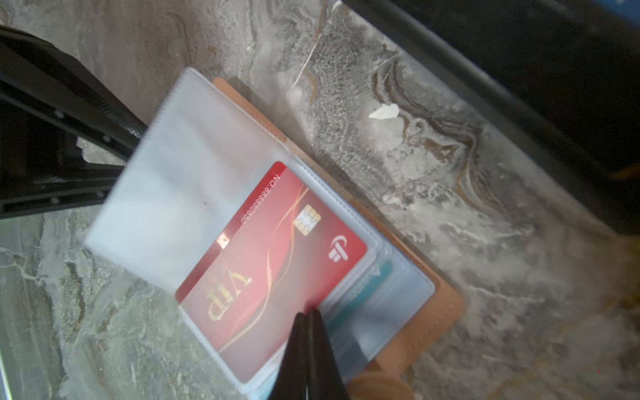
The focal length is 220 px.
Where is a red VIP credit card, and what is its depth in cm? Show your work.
Position in the image: (285, 250)
Opposite edges: (204, 335), (324, 203)
Apparent size = sqrt((324 - 204)^2 + (335 - 203)^2) = 178 px
Actual size ≈ 8.4 cm
Distance from the camera = focal length * actual size / apparent size = 220 * 8.4 / 178 = 10.4 cm
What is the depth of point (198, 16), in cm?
14.8
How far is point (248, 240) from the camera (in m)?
0.104
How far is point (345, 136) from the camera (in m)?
0.109
